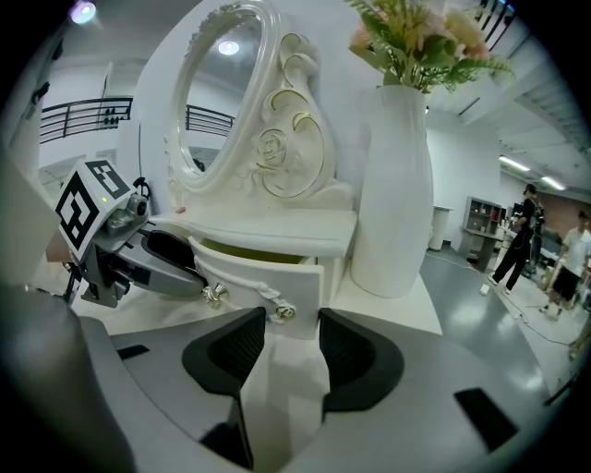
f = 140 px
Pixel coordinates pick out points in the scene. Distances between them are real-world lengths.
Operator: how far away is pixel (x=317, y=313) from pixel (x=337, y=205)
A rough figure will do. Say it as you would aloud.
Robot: Fifteen centimetres.
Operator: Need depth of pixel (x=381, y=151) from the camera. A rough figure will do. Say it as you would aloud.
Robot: Thirteen centimetres.
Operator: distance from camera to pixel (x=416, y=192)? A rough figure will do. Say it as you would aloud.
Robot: Eleven centimetres.
